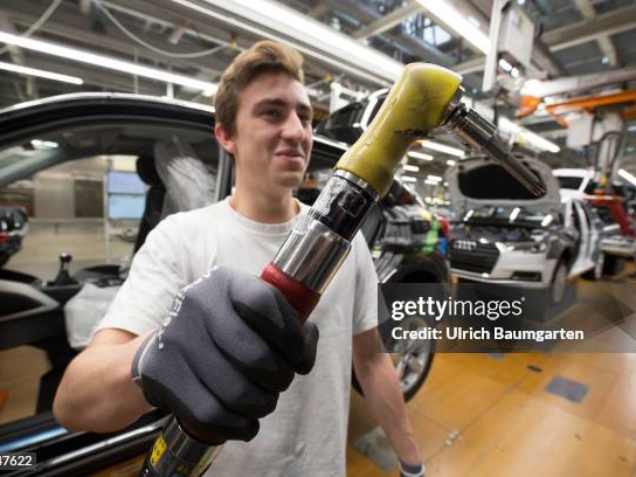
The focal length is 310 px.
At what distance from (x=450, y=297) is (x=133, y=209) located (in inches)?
259

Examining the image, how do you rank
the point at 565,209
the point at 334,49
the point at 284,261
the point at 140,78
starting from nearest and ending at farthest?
the point at 284,261 < the point at 334,49 < the point at 565,209 < the point at 140,78

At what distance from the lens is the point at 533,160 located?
268cm

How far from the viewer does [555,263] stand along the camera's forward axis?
3921 mm

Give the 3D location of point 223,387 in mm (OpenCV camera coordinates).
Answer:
(-105, 165, 338)

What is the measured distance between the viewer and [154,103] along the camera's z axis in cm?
135

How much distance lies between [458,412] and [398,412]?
139 cm

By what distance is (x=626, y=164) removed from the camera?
3.94m

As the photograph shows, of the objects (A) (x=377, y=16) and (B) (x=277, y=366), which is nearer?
(B) (x=277, y=366)

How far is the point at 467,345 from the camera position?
654mm

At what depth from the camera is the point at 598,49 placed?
361 centimetres

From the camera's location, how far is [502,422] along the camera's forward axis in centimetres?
192

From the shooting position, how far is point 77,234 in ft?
27.1

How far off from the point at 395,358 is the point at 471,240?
9.77 ft

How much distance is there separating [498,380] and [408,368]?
91 centimetres

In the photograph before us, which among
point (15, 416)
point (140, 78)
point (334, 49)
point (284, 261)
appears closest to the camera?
point (284, 261)

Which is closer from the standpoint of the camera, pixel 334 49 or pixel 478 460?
pixel 478 460

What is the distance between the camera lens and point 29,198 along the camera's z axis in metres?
6.72

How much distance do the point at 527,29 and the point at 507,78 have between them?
69 cm

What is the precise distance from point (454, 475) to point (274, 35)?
318 centimetres

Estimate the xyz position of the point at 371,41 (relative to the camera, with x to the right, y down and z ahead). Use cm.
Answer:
(58, -218, 340)

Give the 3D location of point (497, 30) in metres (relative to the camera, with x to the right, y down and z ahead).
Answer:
(0.94, -1.09, 1.63)
